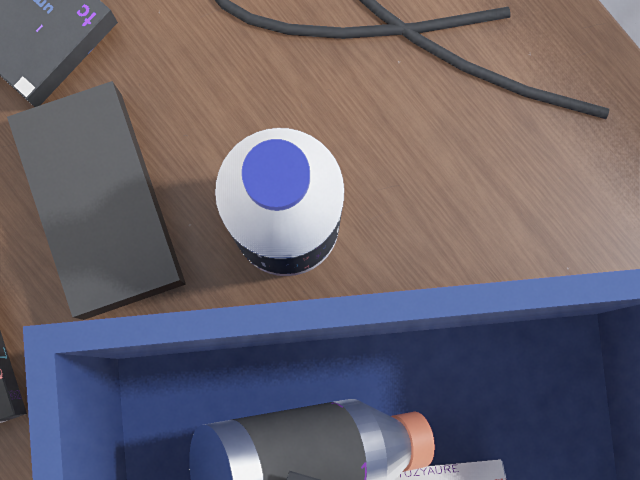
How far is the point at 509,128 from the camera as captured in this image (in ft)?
2.320

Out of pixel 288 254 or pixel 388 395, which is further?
pixel 388 395

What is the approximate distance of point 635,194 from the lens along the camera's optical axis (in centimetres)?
70.3

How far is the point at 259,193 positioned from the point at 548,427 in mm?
256

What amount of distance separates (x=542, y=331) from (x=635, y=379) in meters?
0.080

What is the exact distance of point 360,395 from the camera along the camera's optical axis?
0.687 m

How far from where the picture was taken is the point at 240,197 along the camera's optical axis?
0.555 metres

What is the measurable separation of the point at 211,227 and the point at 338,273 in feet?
0.256

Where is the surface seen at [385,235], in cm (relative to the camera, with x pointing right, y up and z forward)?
(3.8, 0.3, 70.0)

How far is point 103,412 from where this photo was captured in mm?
628

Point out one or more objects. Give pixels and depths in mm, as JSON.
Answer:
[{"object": "block", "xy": [96, 201], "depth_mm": 669}]

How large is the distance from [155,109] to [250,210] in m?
0.179

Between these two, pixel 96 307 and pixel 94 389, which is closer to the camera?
pixel 94 389

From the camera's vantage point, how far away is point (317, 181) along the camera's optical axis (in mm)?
555

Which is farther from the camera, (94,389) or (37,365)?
(94,389)

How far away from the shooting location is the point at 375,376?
0.688 meters

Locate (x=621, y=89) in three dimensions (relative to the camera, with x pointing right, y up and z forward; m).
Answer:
(0.177, 0.088, 0.710)

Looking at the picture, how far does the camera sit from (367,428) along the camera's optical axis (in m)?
0.609
